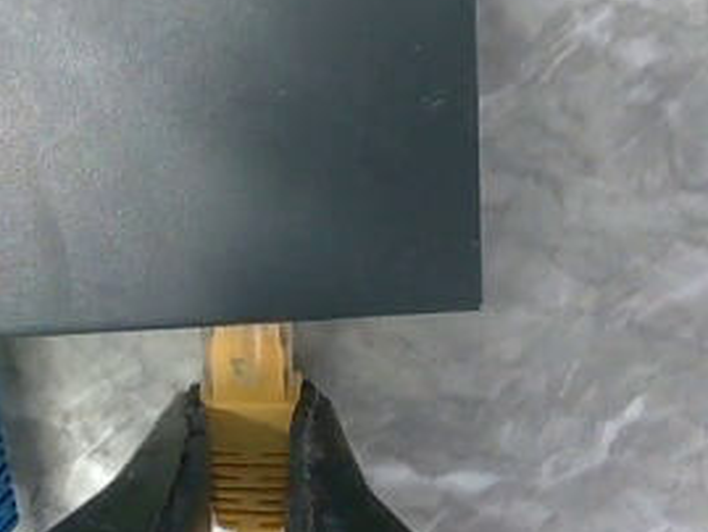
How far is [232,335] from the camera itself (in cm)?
13.3

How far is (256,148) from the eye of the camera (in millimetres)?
111

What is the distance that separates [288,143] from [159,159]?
0.01 meters

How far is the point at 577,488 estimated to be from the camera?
15.6 centimetres

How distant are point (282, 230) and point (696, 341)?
0.07m

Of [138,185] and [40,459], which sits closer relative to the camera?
[138,185]

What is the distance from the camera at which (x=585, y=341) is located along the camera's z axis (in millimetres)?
148

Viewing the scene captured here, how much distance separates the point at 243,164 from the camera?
0.367ft

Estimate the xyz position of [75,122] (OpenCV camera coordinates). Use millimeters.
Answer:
(-30, -15, 109)

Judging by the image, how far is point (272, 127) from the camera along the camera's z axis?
11.1 centimetres

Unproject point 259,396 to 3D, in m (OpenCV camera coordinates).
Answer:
(-0.012, 0.017, 0.134)

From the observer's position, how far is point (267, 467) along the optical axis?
111mm

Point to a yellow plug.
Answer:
[251,370]

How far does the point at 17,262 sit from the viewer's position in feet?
0.37

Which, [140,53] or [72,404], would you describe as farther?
[72,404]

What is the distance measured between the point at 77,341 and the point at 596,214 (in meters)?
0.07

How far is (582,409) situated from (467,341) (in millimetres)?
20
